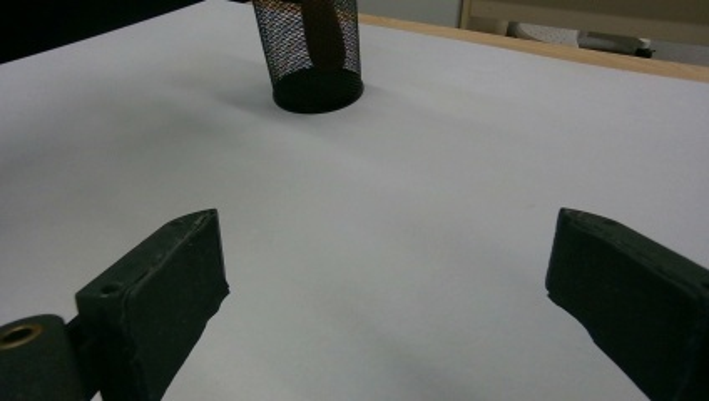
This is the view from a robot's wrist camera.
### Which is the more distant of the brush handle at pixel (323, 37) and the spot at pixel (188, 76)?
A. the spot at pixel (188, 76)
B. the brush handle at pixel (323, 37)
A

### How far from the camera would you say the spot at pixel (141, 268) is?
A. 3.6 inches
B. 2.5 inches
B

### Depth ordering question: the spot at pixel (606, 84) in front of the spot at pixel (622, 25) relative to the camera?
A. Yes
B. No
A

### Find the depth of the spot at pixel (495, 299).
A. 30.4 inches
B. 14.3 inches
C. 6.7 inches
C

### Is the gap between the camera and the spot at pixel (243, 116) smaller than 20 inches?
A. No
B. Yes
B

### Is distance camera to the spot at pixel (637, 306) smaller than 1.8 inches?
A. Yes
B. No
B

